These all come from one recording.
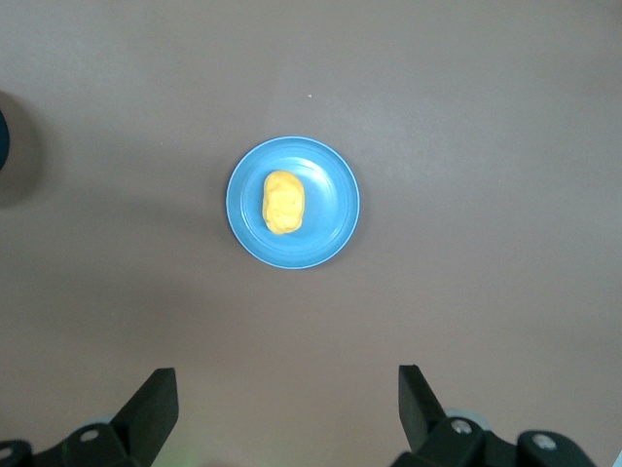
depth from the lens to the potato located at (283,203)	20.5 inches.
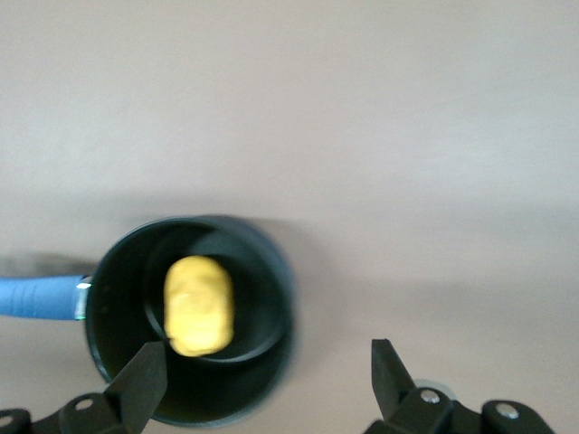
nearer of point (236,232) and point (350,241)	Point (236,232).
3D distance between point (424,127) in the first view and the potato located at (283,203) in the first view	9.3 inches.
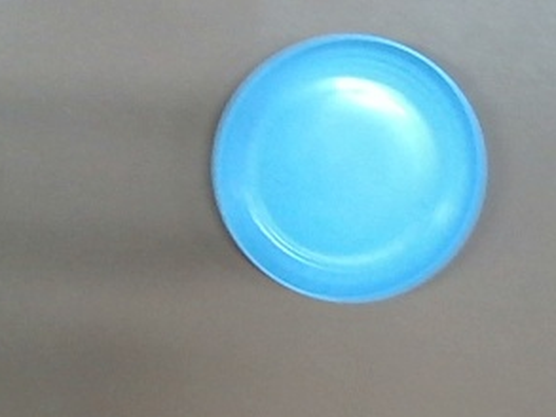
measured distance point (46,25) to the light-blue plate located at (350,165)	9.7 inches.
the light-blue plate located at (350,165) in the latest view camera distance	21.6 inches.
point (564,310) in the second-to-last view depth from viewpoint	12.9 inches.
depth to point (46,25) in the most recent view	21.8 inches.
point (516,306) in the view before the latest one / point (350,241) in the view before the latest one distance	6.7 inches.
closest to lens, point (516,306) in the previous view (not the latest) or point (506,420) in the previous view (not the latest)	Point (506,420) in the previous view (not the latest).
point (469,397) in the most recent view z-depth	23.1 inches.
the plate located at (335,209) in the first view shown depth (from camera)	22.4 inches.
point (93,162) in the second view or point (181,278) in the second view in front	Point (181,278) in the second view.
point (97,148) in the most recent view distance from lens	22.4 inches.
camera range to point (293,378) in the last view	23.5 inches.
